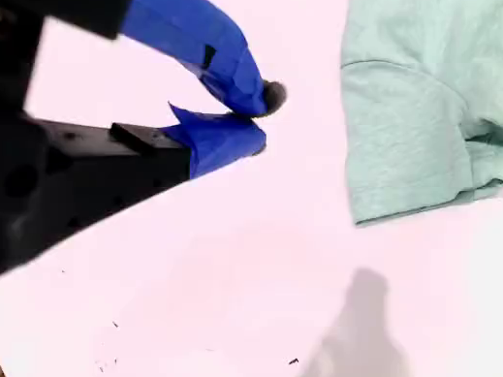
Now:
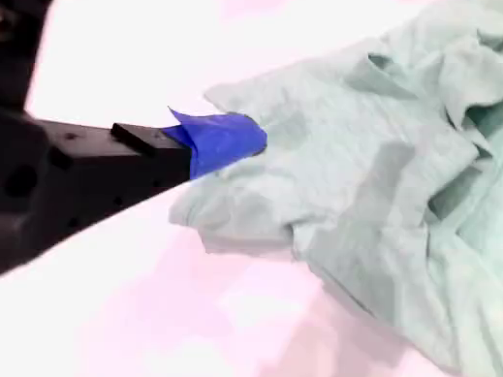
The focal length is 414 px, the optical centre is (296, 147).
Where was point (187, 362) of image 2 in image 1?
[254, 216]
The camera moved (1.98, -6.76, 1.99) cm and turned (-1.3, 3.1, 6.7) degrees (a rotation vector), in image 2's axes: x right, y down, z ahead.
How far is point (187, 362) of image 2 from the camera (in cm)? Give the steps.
Same point in image 1: (254, 216)
Lens distortion: too large to triangulate
Estimated depth ≈ 18.6 cm
